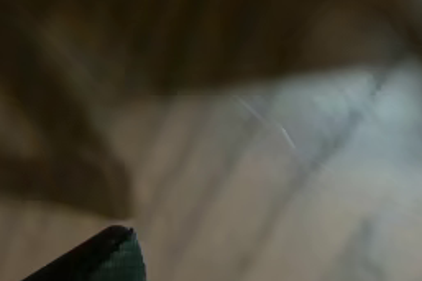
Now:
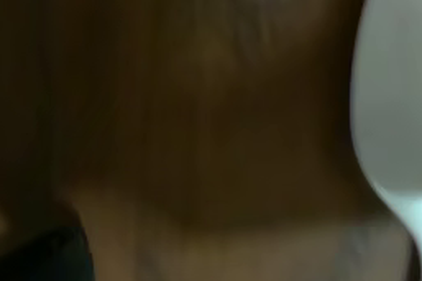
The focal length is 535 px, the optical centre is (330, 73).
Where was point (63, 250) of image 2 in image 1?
on the gripper
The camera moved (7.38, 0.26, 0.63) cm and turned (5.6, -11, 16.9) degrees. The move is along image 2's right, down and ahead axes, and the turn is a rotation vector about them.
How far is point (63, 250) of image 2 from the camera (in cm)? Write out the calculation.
Same point in image 1: it moves with the camera, so can't triangulate
Depth ≈ 8.7 cm
